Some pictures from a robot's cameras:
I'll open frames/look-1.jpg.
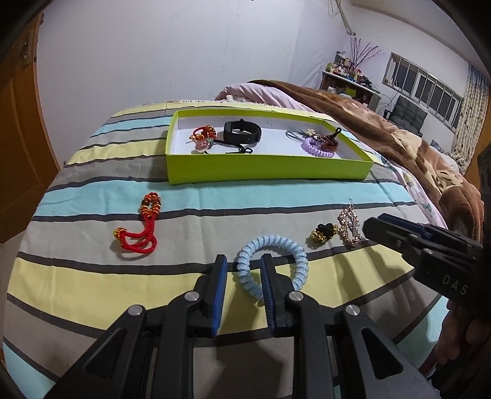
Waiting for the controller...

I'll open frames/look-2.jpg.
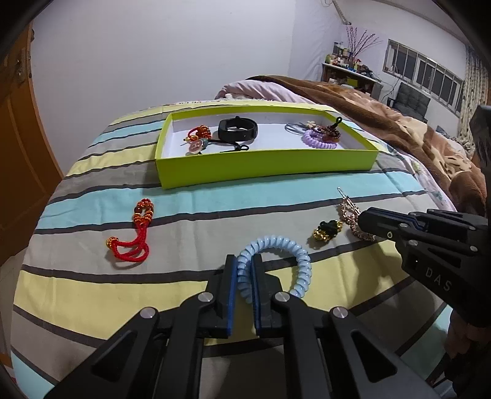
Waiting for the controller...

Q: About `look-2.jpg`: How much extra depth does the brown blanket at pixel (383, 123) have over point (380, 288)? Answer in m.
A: Approximately 0.409m.
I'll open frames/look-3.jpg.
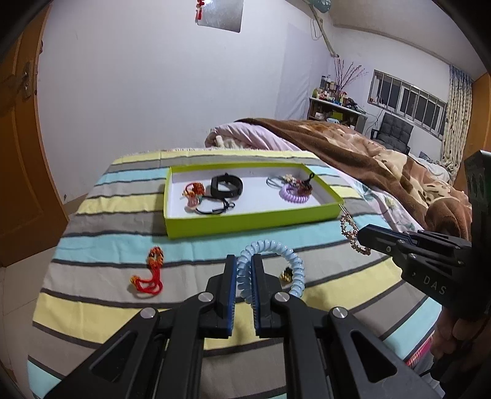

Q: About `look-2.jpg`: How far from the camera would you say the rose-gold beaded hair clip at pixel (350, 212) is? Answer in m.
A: The camera is 0.163m from the rose-gold beaded hair clip at pixel (350, 212).
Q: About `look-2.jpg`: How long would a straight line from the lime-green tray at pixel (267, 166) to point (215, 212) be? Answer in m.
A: Around 0.069m, point to point.
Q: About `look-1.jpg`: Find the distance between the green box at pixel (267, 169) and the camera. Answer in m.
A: The camera is 0.191m from the green box at pixel (267, 169).
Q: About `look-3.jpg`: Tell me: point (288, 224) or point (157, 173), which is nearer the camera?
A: Point (288, 224) is nearer.
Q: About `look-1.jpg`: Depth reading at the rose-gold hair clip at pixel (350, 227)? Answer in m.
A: Somewhere near 0.172m.
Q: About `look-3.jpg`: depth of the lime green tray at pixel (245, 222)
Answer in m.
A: Roughly 0.242m.
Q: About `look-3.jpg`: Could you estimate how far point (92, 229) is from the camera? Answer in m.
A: Roughly 0.214m.
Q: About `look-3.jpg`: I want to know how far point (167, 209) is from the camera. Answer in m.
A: Depth: 0.233m.
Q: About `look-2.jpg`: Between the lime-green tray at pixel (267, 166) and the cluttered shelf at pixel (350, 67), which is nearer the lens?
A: The lime-green tray is closer.
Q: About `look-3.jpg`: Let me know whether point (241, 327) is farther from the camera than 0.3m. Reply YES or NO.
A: NO
